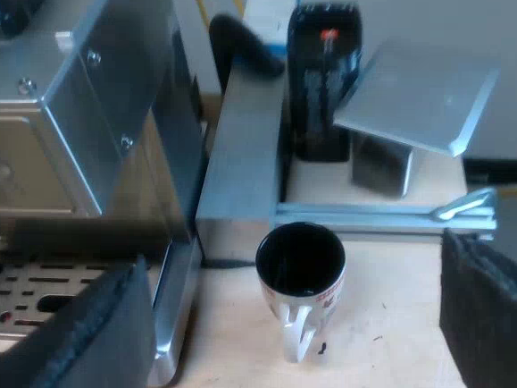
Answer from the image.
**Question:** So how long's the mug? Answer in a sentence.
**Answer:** I'd guess 11.1 centimeters.

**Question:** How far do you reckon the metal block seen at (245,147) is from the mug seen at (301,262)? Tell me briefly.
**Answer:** 16.2 centimeters

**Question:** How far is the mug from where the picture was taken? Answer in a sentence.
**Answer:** The mug sits about 54.2 centimeters away.

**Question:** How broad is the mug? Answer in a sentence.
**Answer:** I'd say 7.4 centimeters.

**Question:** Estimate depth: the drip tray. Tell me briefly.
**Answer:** Approximately 55.0 centimeters.

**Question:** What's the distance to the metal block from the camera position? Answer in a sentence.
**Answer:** It's 63.1 centimeters away.

